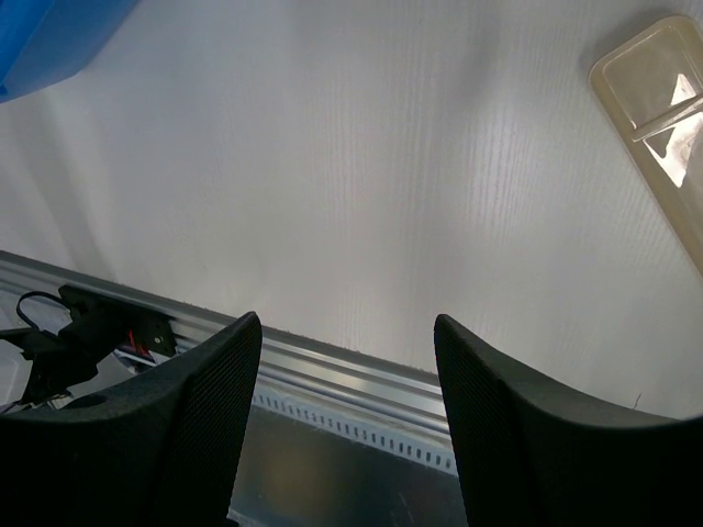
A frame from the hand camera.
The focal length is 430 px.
fingertips to the bin located at 44,33, forward component along the approach axis only?
20.0 centimeters

Say whether the arm needs to shift left or right to align with the bin located at 44,33.
left

